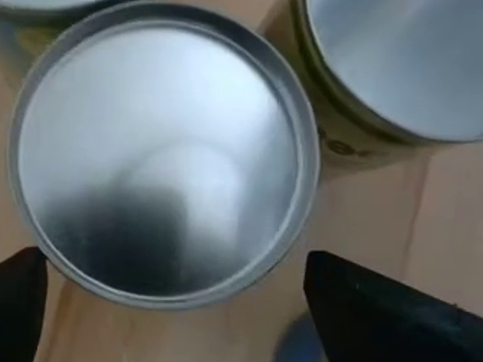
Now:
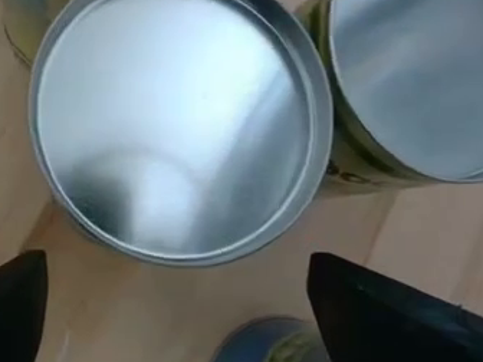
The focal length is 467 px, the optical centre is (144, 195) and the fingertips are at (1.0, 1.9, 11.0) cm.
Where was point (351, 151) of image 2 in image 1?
[359, 130]
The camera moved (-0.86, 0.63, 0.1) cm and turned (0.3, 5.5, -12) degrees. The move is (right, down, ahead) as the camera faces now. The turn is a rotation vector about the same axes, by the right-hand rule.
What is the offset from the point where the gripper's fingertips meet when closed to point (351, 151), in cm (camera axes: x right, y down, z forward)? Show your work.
Same point in image 1: (359, 130)
Lens distortion: small
Without the rotation = (359, 130) rotated by (-0.3, -5.5, 12) degrees = (315, 175)
Shift in x = 315 - 351 = -36 px
Pixels from centre = 315 - 144 = 171 px
Depth = (focal length · move right - pixels from centre · move ahead) / shift = (467 · (-0.86) - 171 · 0.1) / (-36) = (-401.62 - 17.1) / (-36) = -418.72 / (-36) = 11.6 cm
Right of the camera = (x - centre x) · depth / focal length = (351 - 144) · 11.6 / 467 = 5.1 cm
Down from the camera = (y - centre y) · depth / focal length = (151 - 195) · 11.6 / 467 = -1.1 cm
Offset = (right, down, depth) - fingertips = (5.1, -1.1, 11.6) - (1.0, 1.9, 11.0) = (4.1, -3.0, 0.6) cm
Between the fingers? no
